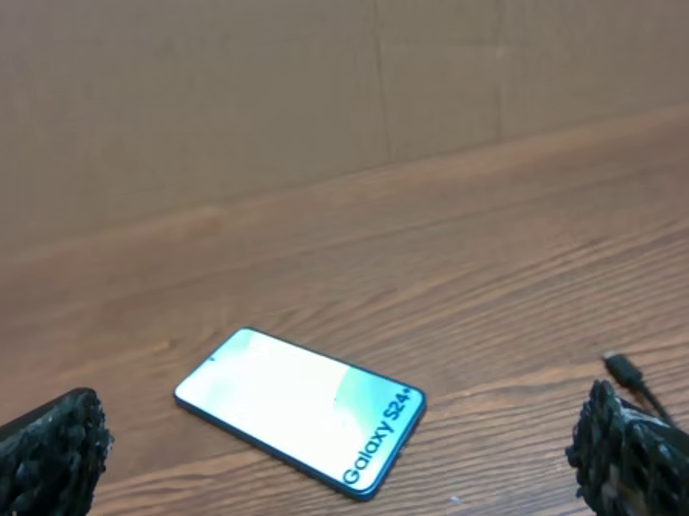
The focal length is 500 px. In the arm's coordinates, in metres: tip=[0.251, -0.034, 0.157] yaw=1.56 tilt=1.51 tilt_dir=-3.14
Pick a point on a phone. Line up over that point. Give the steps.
Phone: pixel (315, 409)
Where the gripper would land: below the image
Error right in the image: about -0.045 m
Error up in the image: about 0.145 m
Image right, in the arm's axes = (cos(yaw), sin(yaw)) = (cos(1.56), sin(1.56)) = (0.011, 1.000)
Image up, in the arm's axes = (-sin(yaw), cos(yaw)) = (-1.000, 0.011)
Move = error right * image right + error up * image up = -0.045 * (0.011, 1.000) + 0.145 * (-1.000, 0.011) = (-0.145, -0.043) m
New position = tip + move = (0.251, -0.034) + (-0.145, -0.043) = (0.106, -0.077) m
Length of the move = sqrt((-0.145)^2 + (-0.043)^2) = 0.151 m
Already lined up (within 0.02 m)? 0.151 >= 0.02, so no
